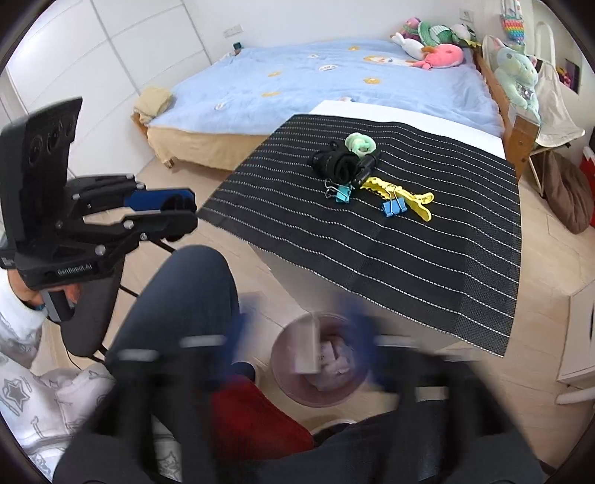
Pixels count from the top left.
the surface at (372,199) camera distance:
25.3 cm
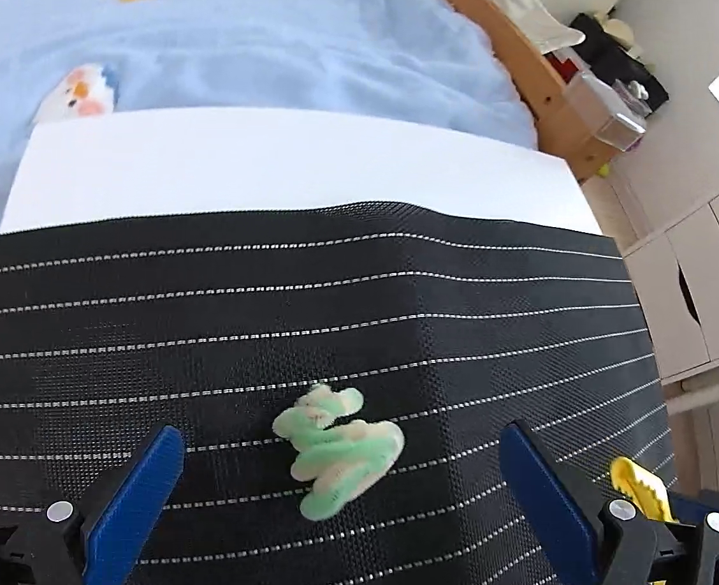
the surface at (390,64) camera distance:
31.4 cm
